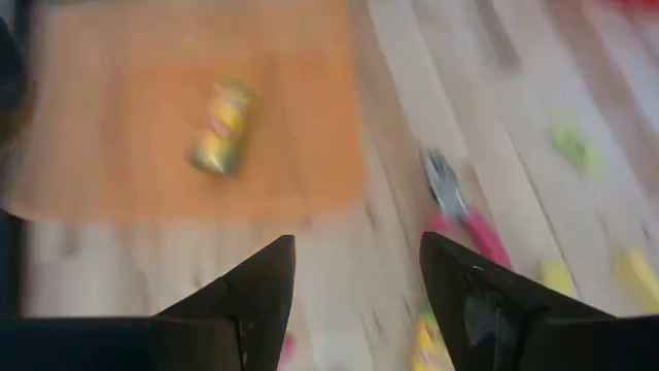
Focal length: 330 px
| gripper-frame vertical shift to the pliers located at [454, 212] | down 6.3 cm |
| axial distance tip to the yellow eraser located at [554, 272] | 13.8 cm |
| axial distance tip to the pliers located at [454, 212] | 17.0 cm |
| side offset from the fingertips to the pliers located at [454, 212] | right 9.6 cm |
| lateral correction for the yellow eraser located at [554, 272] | right |
